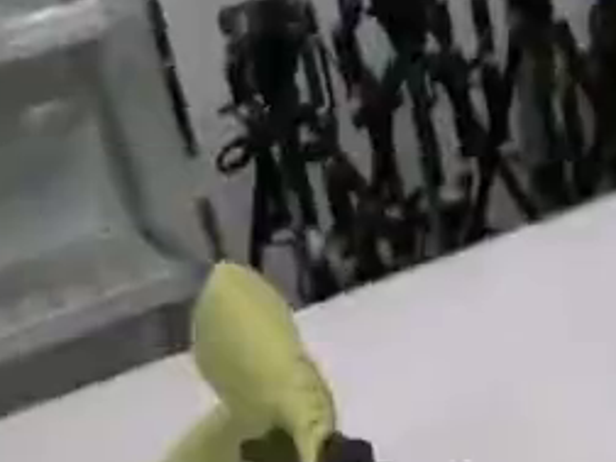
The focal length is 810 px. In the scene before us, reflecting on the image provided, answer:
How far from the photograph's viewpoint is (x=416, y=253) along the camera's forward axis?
4.450ft

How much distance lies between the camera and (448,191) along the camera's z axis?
1.521 metres

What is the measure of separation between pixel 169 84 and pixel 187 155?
0.086m

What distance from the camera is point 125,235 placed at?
4.475ft

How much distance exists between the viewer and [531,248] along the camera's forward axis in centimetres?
67.3

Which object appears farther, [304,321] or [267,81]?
[267,81]

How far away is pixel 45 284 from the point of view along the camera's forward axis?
1202 mm

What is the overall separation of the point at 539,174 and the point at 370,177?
0.408 meters

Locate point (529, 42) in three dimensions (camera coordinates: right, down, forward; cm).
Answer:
(39.8, -34.1, 150.0)

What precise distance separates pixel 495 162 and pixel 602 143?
0.221m

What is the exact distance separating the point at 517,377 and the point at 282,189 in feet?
2.801

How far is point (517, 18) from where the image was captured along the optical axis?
4.944ft

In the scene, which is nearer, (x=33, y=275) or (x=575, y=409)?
(x=575, y=409)

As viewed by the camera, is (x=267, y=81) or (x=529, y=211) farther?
(x=529, y=211)

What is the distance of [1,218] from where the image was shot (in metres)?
1.327

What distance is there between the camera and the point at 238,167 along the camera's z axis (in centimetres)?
139.2

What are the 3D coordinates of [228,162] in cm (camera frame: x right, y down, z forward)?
(-14.0, -11.8, 140.3)
